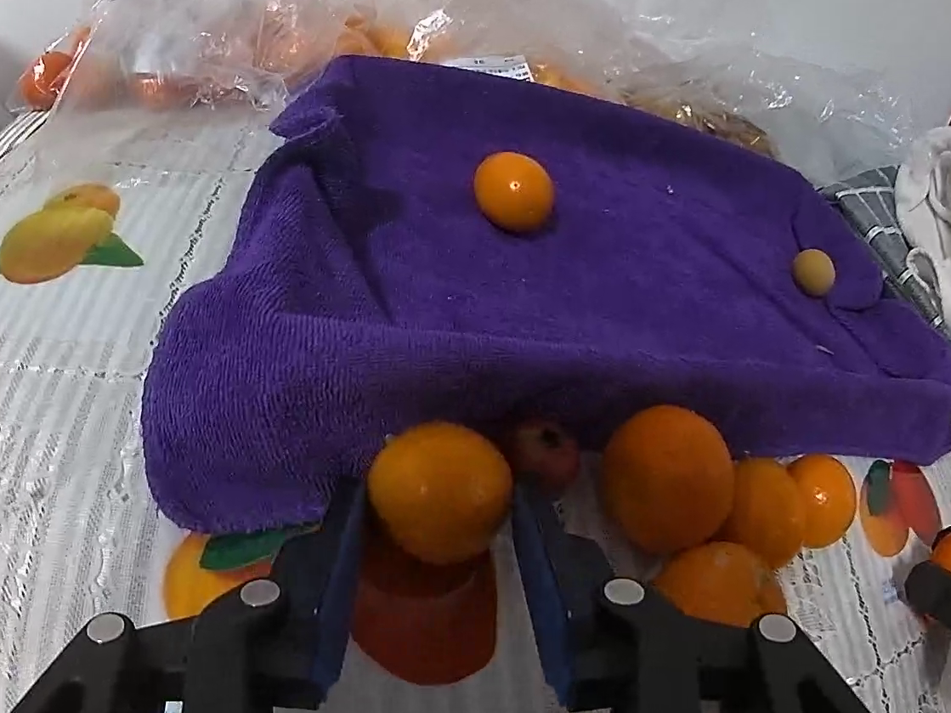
The small orange fruit located at 516,195 is approximately 3.2 centimeters in width.
Depth comparison of the red fruit located at 540,448 and the purple towel: the farther is the purple towel.
From the red fruit located at 540,448 to the purple towel located at 370,306 it is 6.6 centimeters.
